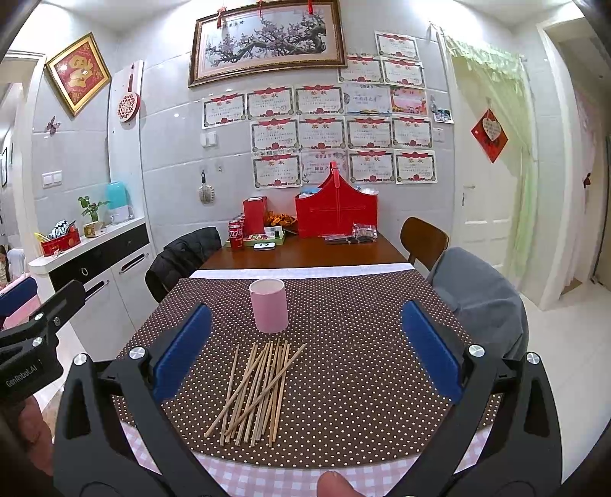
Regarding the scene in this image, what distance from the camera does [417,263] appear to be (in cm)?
124.1

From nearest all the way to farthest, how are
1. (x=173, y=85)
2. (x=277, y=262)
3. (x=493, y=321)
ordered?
1. (x=493, y=321)
2. (x=277, y=262)
3. (x=173, y=85)

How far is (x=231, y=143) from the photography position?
1.262 m

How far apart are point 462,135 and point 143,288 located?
2.359 meters

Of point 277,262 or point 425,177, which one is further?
point 425,177

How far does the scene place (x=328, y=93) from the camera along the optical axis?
116.4 centimetres

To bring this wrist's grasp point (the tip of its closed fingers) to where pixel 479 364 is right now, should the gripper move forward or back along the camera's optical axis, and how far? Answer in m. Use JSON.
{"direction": "back", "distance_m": 0.073}

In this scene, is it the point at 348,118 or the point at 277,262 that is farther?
the point at 348,118

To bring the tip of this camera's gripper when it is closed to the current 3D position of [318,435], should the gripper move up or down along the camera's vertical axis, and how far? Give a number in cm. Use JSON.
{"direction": "down", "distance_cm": 26.1}

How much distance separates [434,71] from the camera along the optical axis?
107.2cm

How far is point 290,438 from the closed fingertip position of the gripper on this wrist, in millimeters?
295

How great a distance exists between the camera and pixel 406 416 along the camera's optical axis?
268 mm

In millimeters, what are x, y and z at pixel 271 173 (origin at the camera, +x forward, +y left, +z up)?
(1310, 204, 359)

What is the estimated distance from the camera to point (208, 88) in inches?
45.45

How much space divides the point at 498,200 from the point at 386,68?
4.276ft

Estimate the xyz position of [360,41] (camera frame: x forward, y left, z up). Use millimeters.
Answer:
(1047, -327, 1183)

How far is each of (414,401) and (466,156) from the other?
1.608 metres

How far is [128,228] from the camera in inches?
47.49

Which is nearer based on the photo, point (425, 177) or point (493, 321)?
point (493, 321)

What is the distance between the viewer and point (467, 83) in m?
1.071

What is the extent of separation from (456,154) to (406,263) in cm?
96.9

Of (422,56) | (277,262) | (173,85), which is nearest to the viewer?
(277,262)

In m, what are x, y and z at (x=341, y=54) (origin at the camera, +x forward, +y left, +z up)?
(1.066, -0.199, 1.054)

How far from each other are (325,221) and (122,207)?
1.383 meters

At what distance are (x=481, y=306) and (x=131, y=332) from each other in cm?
174.1

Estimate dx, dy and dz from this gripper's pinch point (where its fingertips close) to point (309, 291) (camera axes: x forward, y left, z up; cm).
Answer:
(56.1, -0.5, -12.7)

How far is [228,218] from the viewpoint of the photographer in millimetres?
1392
